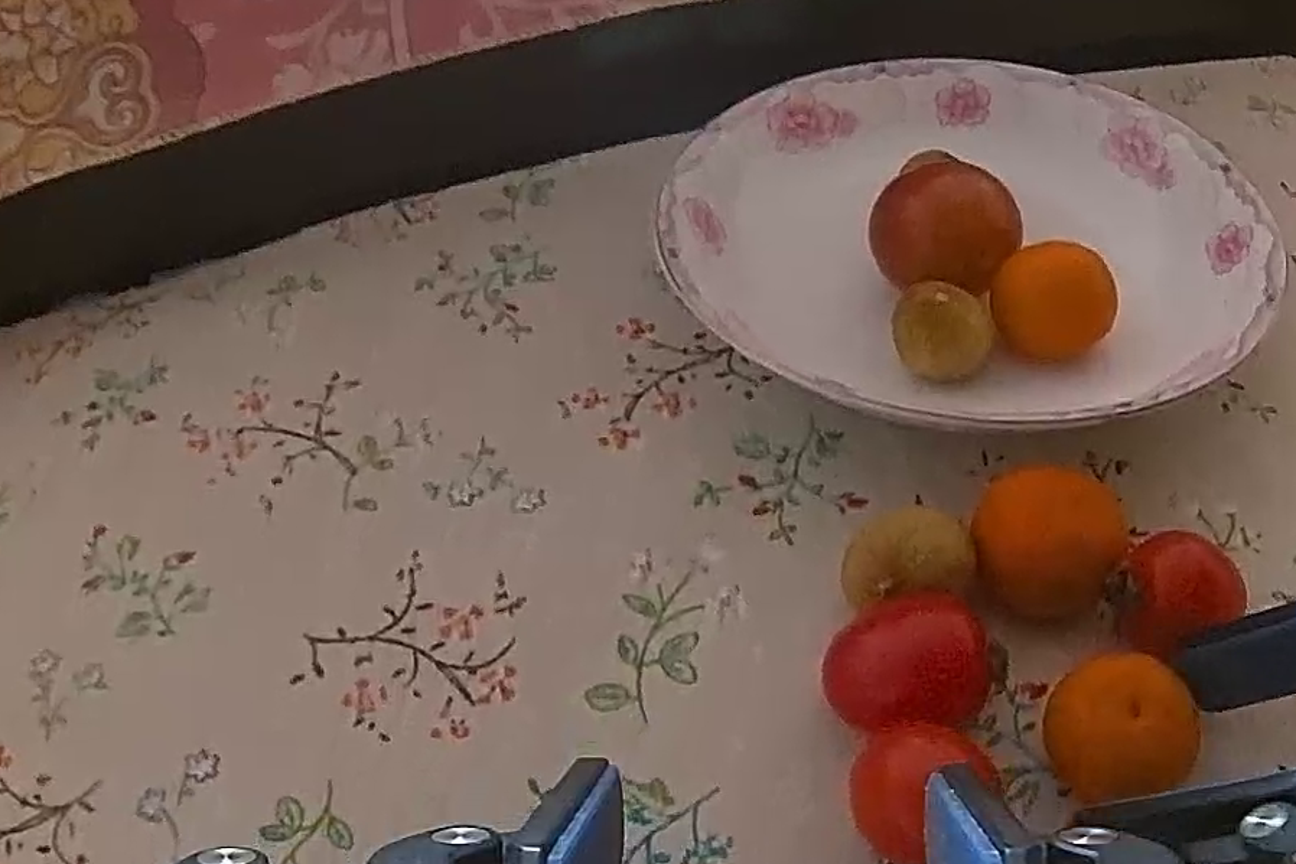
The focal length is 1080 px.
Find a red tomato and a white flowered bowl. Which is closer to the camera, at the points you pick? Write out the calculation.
Red tomato: pixel (892, 772), depth: about 19.3 cm
White flowered bowl: pixel (764, 205), depth: about 32.5 cm
Depths: 19.3 < 32.5
Closer to the camera: red tomato
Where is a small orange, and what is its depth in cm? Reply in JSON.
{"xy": [1116, 726], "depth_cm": 19.9}
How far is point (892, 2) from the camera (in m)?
0.368
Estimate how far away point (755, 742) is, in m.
0.224
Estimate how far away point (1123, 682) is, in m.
0.203
